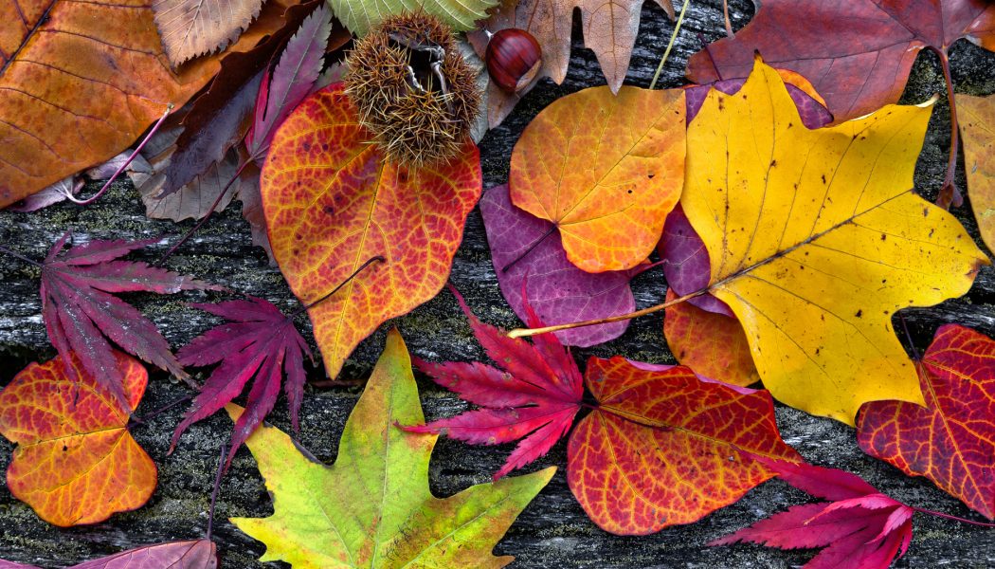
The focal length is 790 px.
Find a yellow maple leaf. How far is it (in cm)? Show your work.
Pixel: (819, 240)
Endpoints: (750, 76), (891, 398)
Size in the image = sqrt((891 - 750)**2 + (398 - 76)**2) = 352 px
Actual size ~ 15.4 cm
Depth = focal length * actual size / size in the image = 790 * 15.4 / 352 = 34.6 cm
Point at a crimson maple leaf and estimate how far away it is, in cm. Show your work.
Pixel: (510, 392)
Endpoints: (416, 366), (581, 395)
Size in the image = sqrt((581 - 416)**2 + (395 - 366)**2) = 168 px
Actual size ~ 7.4 cm
Depth = focal length * actual size / size in the image = 790 * 7.4 / 168 = 34.8 cm
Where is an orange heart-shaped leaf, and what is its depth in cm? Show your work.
Pixel: (358, 220)
Endpoints: (318, 93), (390, 316)
Size in the image = sqrt((390 - 318)**2 + (316 - 93)**2) = 234 px
Actual size ~ 10.2 cm
Depth = focal length * actual size / size in the image = 790 * 10.2 / 234 = 34.4 cm
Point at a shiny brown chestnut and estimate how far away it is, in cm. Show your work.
Pixel: (514, 59)
Endpoints: (513, 27), (514, 92)
Size in the image = sqrt((514 - 513)**2 + (92 - 27)**2) = 65 px
Actual size ~ 2.8 cm
Depth = focal length * actual size / size in the image = 790 * 2.8 / 65 = 34.0 cm
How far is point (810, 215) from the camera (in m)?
0.348
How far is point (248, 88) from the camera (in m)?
0.353
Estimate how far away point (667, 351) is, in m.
0.371
